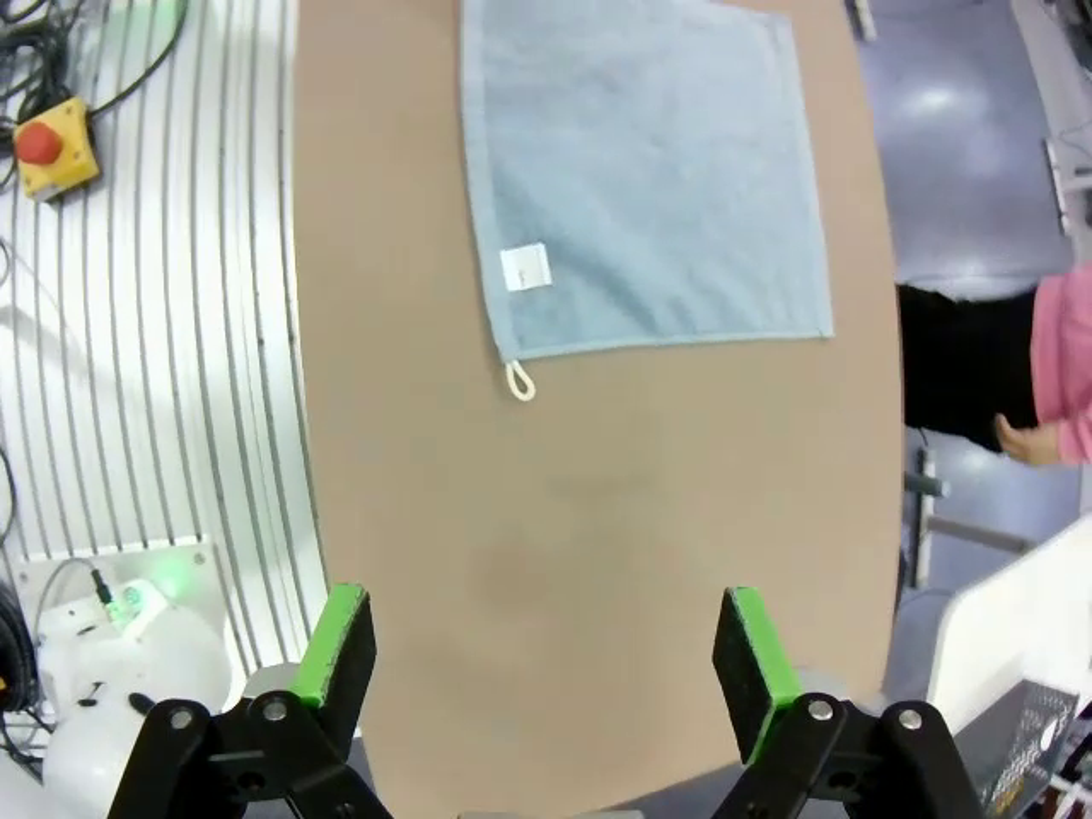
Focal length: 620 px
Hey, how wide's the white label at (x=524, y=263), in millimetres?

Maybe 36 mm.

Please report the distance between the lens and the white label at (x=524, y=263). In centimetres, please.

Depth: 46.0 cm.

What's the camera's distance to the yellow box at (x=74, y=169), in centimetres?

It's about 40.4 cm away.

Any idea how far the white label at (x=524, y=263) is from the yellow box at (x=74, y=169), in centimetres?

About 42.9 cm.

